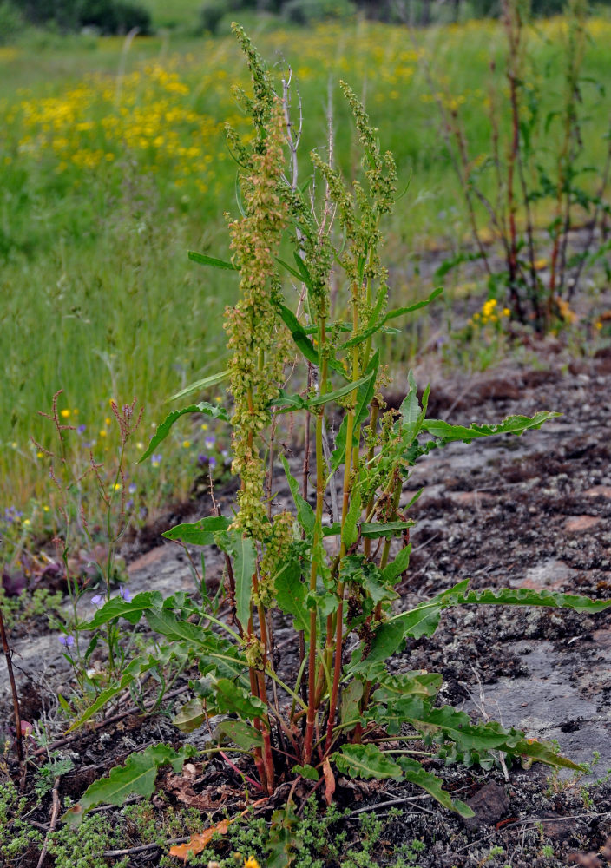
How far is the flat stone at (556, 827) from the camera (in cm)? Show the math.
Opposite edges: (538, 825), (575, 825)
Actual size ≈ 7.8 cm
Size in the image = 575 - 538 = 37 px
Focal length ≈ 790 px
Distance from the camera = focal length * actual size / size in the image = 790 * 7.8 / 37 = 166.5 cm
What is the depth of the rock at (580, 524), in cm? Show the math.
Opposite edges: (563, 526), (601, 521)
Actual size ≈ 13.3 cm
Size in the image = sqrt((601 - 563)^2 + (526 - 521)^2) = 38 px
Distance from the camera = focal length * actual size / size in the image = 790 * 13.3 / 38 = 276.5 cm
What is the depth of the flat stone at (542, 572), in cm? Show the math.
Opposite edges: (520, 587), (568, 566)
Actual size ≈ 16.7 cm
Size in the image = sqrt((568 - 520)^2 + (587 - 566)^2) = 52 px
Distance from the camera = focal length * actual size / size in the image = 790 * 16.7 / 52 = 253.7 cm
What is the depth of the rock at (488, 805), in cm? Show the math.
Opposite edges: (465, 826), (505, 791)
Actual size ≈ 11.6 cm
Size in the image = sqrt((505 - 465)^2 + (826 - 791)^2) = 53 px
Distance from the camera = focal length * actual size / size in the image = 790 * 11.6 / 53 = 172.9 cm
